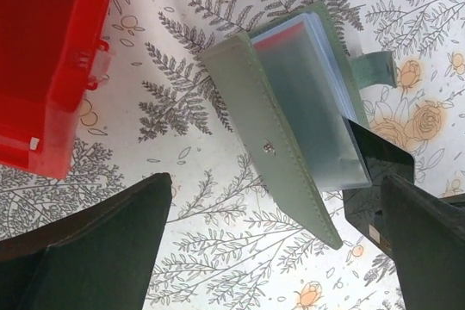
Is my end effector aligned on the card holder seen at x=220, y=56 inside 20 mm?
no

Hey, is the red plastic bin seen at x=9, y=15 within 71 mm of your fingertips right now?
no

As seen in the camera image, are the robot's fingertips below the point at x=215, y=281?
no

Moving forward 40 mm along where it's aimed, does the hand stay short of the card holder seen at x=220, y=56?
yes

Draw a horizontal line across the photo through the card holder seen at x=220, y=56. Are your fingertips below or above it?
below

